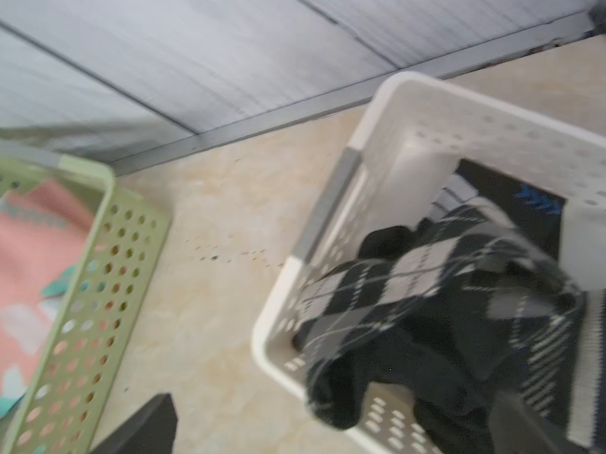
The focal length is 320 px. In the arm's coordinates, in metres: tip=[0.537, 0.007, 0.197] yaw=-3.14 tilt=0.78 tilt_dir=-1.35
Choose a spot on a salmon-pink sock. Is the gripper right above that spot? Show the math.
Salmon-pink sock: at (16, 254)
Going straight down, the gripper lands at: (383, 350)
Offset right in the picture ≈ -0.285 m
Offset up in the picture ≈ 0.065 m
Picture right, in the arm's axes = (cos(yaw), sin(yaw)) = (cos(-3.14), sin(-3.14)) = (-1.000, -0.002)
Picture up, in the arm's axes = (-sin(yaw), cos(yaw)) = (0.002, -1.000)
Move = offset right · picture right + offset up · picture up = -0.285 · (-1.000, -0.002) + 0.065 · (0.002, -1.000) = (0.285, -0.064) m
Target = tip + move = (0.537, 0.007) + (0.285, -0.064) = (0.822, -0.057) m
Distance to move = √(0.285² + (-0.064)²) = 0.292 m
Lined up (within 0.02 m)? 0.292 ≥ 0.02, so no
